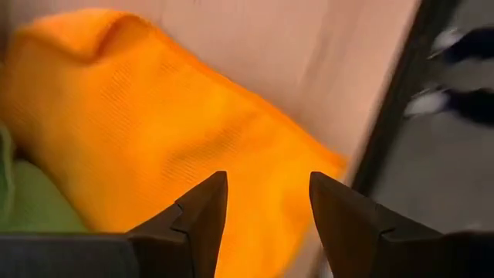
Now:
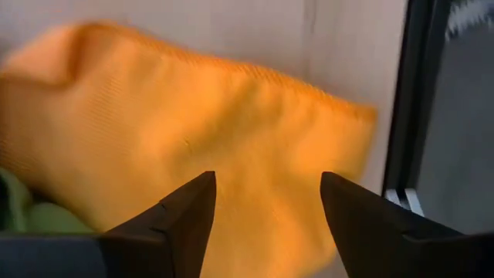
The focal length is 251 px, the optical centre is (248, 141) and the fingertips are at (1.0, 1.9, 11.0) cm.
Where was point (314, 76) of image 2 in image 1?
[304, 120]
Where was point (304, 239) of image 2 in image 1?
[257, 259]
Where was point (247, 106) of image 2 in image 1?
[243, 128]
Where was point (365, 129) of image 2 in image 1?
[332, 173]
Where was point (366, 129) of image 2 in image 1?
[333, 173]
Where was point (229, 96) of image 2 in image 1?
[231, 115]
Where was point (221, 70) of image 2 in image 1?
[231, 93]
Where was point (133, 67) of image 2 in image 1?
[154, 64]
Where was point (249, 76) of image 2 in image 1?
[253, 104]
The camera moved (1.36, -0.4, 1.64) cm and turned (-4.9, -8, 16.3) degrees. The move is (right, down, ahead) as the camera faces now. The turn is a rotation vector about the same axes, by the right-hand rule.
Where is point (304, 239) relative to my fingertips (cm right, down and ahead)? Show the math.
Same point in image 1: (257, 259)
Lens distortion: small, but the shift is too small to rely on once the turn is undone
Depth ~ 15.3 cm
Right of the camera = (x - centre x) * depth / focal length = (304 - 248) * 15.3 / 251 = 3.4 cm
Down from the camera = (y - centre y) * depth / focal length = (239 - 141) * 15.3 / 251 = 6.0 cm
From the fingertips = (right, down, depth) - fingertips = (3.4, 6.0, 15.3) - (1.0, 1.9, 11.0) = (2.4, 4.1, 4.3) cm
Between the fingers? no
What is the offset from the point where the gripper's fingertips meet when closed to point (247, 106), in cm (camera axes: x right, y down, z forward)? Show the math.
Same point in image 1: (243, 128)
Lens distortion: small
With the camera's turn undone = (243, 128) rotated by (4.9, 8, -16.3) degrees = (271, 103)
Disparity in x = 271 - 247 = 24 px
Pixels from centre = 271 - 248 = 23 px
Depth = (focal length * move right - pixels from centre * move ahead) / disparity = (251 * 1.36 - 23 * 1.64) / 24 = (341.36 - 37.72) / 24 = 303.64 / 24 = 12.7 cm
Right of the camera = (x - centre x) * depth / focal length = (247 - 248) * 12.7 / 251 = -0.1 cm
Down from the camera = (y - centre y) * depth / focal length = (106 - 141) * 12.7 / 251 = -1.8 cm
From the fingertips = (right, down, depth) - fingertips = (-0.1, -1.8, 12.7) - (1.0, 1.9, 11.0) = (-1.1, -3.7, 1.7) cm
Between the fingers? no
